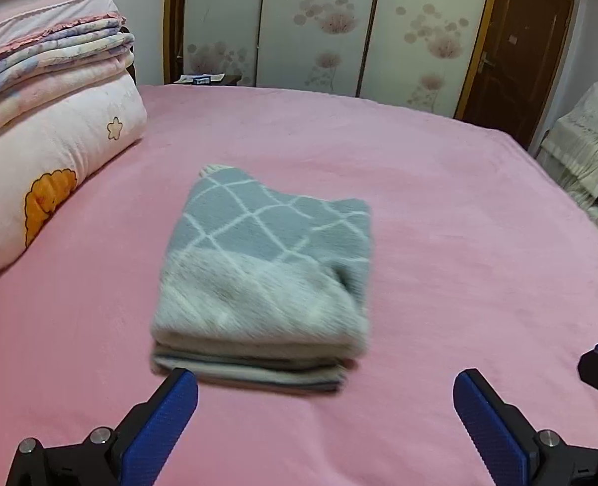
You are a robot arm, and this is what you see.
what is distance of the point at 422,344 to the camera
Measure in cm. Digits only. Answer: 35.7
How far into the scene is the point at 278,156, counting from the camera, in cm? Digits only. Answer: 75.3
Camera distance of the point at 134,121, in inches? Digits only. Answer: 27.1
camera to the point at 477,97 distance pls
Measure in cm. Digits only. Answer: 220.2
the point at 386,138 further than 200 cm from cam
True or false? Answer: False.
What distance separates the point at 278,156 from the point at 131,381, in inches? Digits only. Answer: 24.0
